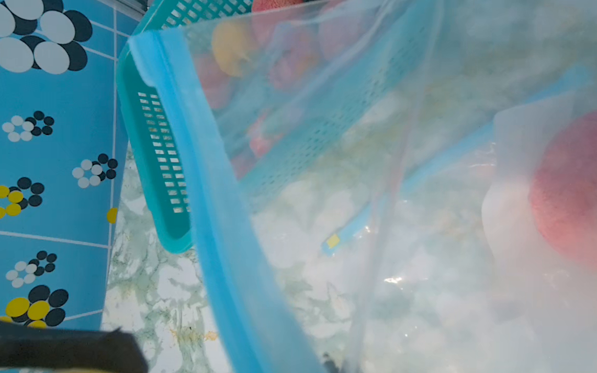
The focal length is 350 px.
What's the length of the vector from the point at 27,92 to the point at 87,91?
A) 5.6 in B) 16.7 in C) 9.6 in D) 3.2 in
D) 3.2 in
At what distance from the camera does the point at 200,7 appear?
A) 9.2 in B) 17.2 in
B) 17.2 in
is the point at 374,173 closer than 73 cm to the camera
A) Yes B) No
A) Yes
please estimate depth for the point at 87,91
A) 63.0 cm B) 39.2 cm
A) 63.0 cm
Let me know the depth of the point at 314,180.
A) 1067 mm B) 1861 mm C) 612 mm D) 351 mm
D) 351 mm
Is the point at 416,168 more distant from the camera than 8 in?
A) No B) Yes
B) Yes
